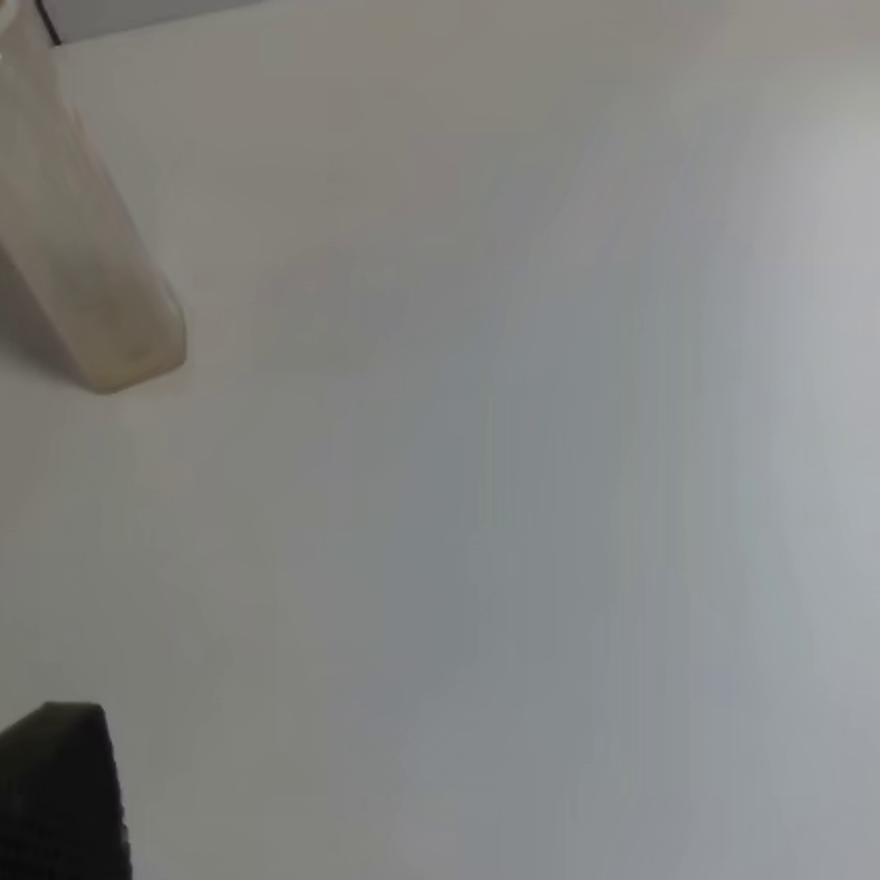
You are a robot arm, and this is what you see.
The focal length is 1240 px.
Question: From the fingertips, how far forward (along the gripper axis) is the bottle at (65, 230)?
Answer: roughly 33.9 centimeters

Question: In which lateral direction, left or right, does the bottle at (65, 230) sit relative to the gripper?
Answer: left

